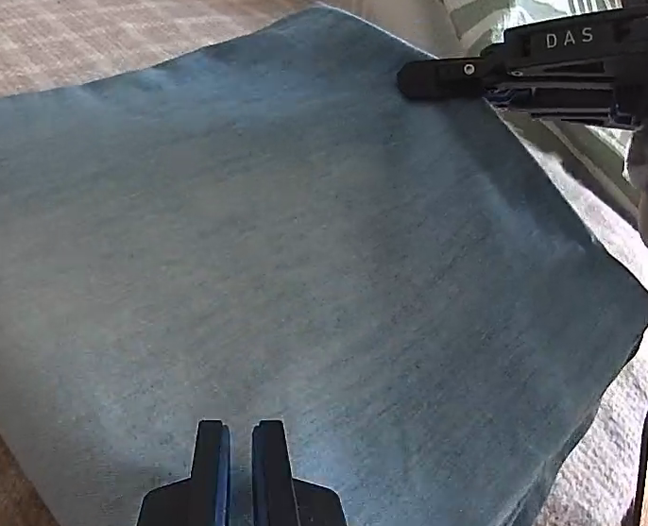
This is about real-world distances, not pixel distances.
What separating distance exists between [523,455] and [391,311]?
2.64 inches

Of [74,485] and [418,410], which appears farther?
[418,410]

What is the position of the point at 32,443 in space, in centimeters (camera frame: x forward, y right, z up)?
(13.8, -7.7, -4.9)

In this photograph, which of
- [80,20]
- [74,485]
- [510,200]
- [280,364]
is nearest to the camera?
[74,485]

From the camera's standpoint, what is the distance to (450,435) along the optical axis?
17.5 centimetres

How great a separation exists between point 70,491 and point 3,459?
44 mm

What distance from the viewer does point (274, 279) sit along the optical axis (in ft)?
0.629

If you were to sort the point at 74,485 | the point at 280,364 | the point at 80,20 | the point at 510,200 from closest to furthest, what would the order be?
1. the point at 74,485
2. the point at 280,364
3. the point at 510,200
4. the point at 80,20

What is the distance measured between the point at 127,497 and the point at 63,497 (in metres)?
0.019

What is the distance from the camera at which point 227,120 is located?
0.778 ft

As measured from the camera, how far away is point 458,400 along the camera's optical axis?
185 mm

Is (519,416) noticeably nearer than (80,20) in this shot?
Yes

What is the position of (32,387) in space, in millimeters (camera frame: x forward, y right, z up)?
(142, -78, -34)

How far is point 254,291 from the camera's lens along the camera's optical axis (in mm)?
186

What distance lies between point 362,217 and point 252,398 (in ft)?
0.296

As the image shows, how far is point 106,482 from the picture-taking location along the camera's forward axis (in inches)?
5.25

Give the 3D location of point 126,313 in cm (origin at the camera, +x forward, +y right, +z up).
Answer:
(16.5, -5.8, -1.5)

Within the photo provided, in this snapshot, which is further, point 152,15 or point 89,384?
point 152,15

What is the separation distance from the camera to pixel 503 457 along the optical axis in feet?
0.572

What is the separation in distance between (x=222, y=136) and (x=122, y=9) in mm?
298

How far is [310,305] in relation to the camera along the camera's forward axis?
0.191m

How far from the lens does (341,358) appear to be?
0.182 m

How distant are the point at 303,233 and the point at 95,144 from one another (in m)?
0.085
